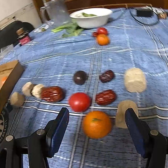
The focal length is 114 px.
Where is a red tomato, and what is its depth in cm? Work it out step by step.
Pixel: (79, 101)
Opposite edges: (68, 102), (91, 102)
Span in the image = 91 - 68 = 23 px
Actual span: about 3.4 cm
Distance = focal length * actual span / span in the image = 114 * 3.4 / 23 = 16.9 cm
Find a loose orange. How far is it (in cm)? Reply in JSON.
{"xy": [97, 124], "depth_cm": 12.5}
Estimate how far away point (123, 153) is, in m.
0.116
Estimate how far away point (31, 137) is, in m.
0.063
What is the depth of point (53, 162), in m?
0.119
